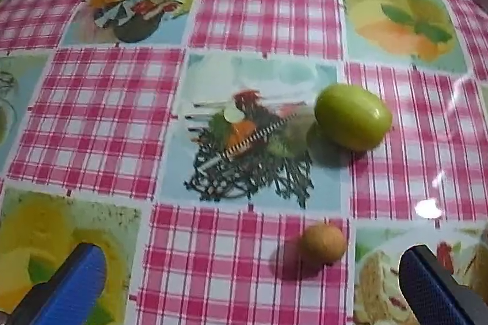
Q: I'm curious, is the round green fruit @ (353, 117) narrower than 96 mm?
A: Yep.
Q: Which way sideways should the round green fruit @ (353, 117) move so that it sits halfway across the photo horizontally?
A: Left.
